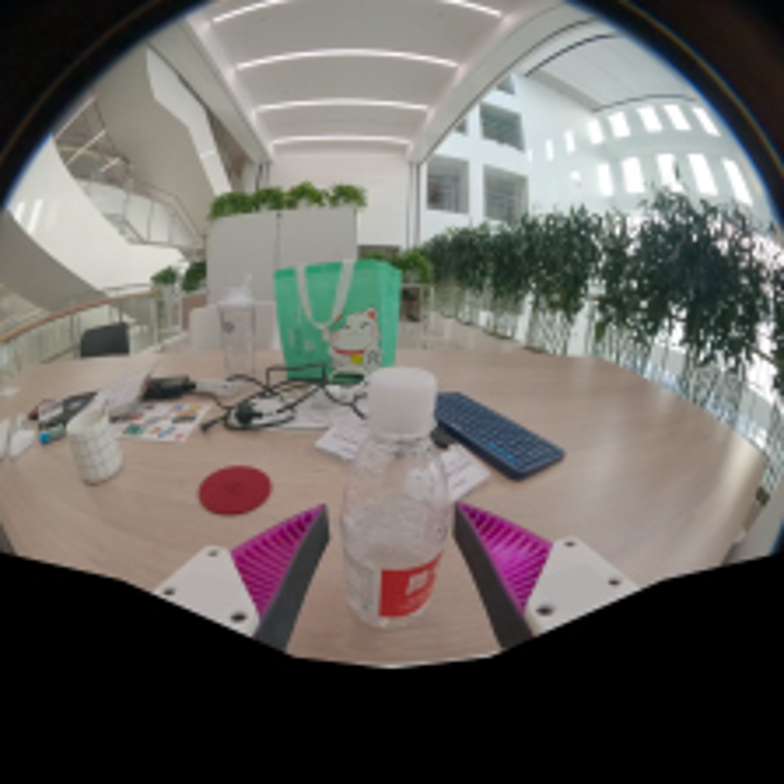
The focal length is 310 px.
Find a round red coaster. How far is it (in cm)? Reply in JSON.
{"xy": [239, 488], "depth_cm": 29.3}
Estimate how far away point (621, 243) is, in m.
1.73
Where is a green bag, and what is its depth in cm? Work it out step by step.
Position in the image: (337, 316)
Edges: (337, 264), (337, 372)
Size in pixels = 372 - 264 = 108 px
Physical size ~ 21.9 cm
Depth = focal length * physical size / size in pixels = 310 * 21.9 / 108 = 62.9 cm
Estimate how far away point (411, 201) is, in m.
5.59
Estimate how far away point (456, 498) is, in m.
0.30
